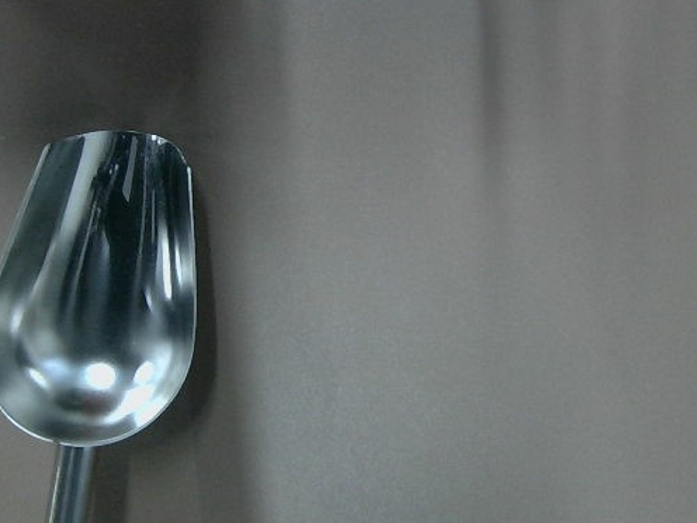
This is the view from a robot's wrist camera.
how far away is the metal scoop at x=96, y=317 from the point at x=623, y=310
26.3 centimeters
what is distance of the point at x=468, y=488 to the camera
35.4 centimeters
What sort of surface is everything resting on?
A plain, smooth grey surface
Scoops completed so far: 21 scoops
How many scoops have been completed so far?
So far, 21 scoops have been completed.
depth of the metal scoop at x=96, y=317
31.0 centimeters
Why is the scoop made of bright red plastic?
The scoop isn't red plastic; it looks like shiny silver metal.
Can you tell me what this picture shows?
A shiny metal scoop lies at the left side of a plain grey surface, with its handle running off the bottom edge.
